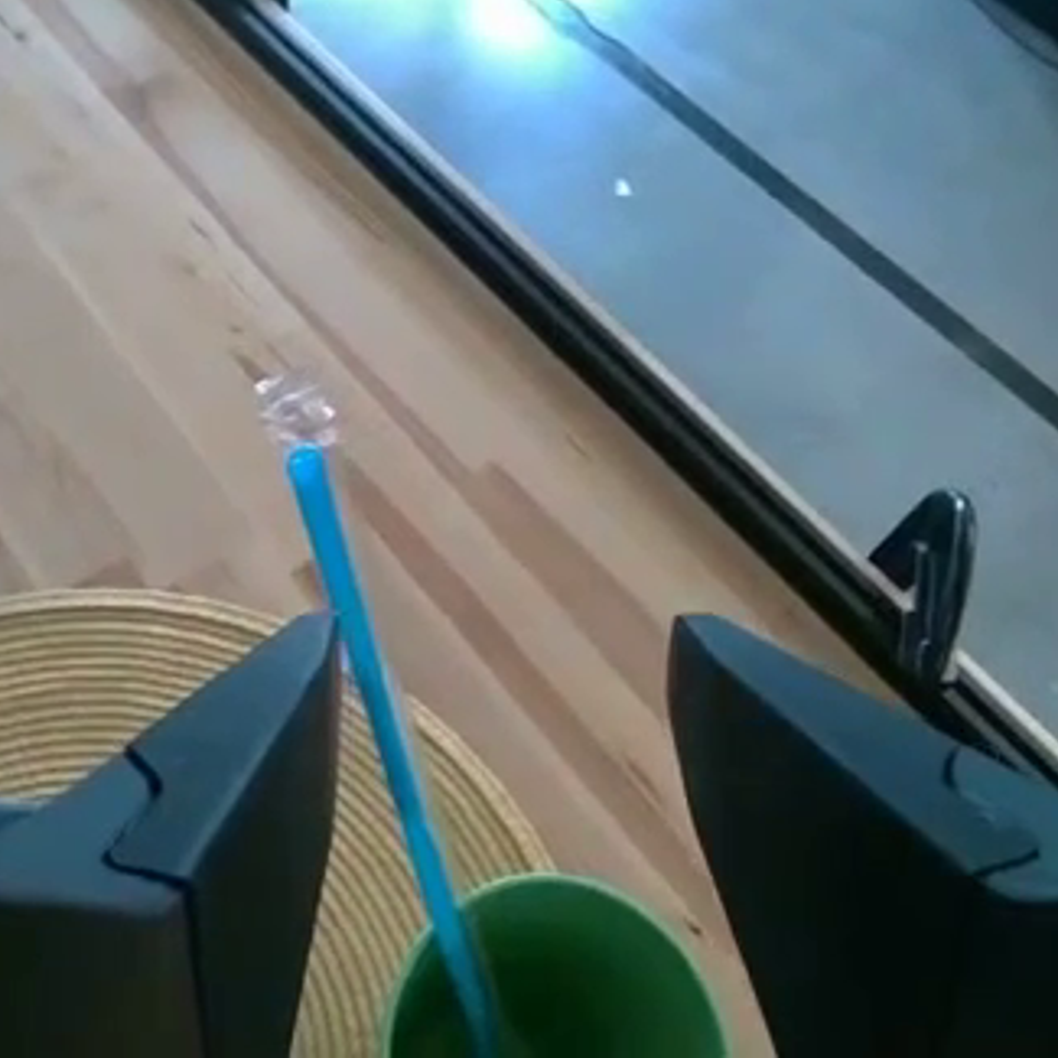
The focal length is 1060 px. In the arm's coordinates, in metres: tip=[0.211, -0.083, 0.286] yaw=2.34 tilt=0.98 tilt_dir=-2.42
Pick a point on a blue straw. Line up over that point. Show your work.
Blue straw: pixel (434, 864)
Going straight down, the gripper lands at: (407, 985)
Gap right in the image ≈ 0.005 m
Gap up in the image ≈ 0.021 m
Image right, in the arm's axes = (cos(yaw), sin(yaw)) = (cos(2.34), sin(2.34)) = (-0.696, 0.718)
Image up, in the arm's axes = (-sin(yaw), cos(yaw)) = (-0.718, -0.696)
Move = gap right · image right + gap up · image up = 0.005 · (-0.696, 0.718) + 0.021 · (-0.718, -0.696) = (-0.019, -0.011) m
Goal = tip + move = (0.211, -0.083) + (-0.019, -0.011) = (0.192, -0.094) m
Distance to move = √((-0.019)² + (-0.011)²) = 0.022 m
Lined up before the move (within 0.02 m)? 0.022 ≥ 0.02, so no
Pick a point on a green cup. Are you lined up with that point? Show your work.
Green cup: pixel (600, 988)
Going straight down, the gripper lands at: (407, 985)
Gap right in the image ≈ 0.056 m
Gap up in the image ≈ 0.007 m
Image right, in the arm's axes = (cos(yaw), sin(yaw)) = (cos(2.34), sin(2.34)) = (-0.696, 0.718)
Image up, in the arm's axes = (-sin(yaw), cos(yaw)) = (-0.718, -0.696)
Move = gap right · image right + gap up · image up = 0.056 · (-0.696, 0.718) + 0.007 · (-0.718, -0.696) = (-0.044, 0.035) m
Goal = tip + move = (0.211, -0.083) + (-0.044, 0.035) = (0.167, -0.048) m
Distance to move = √((-0.044)² + 0.035²) = 0.056 m
Lined up (within 0.02 m)? 0.056 ≥ 0.02, so no
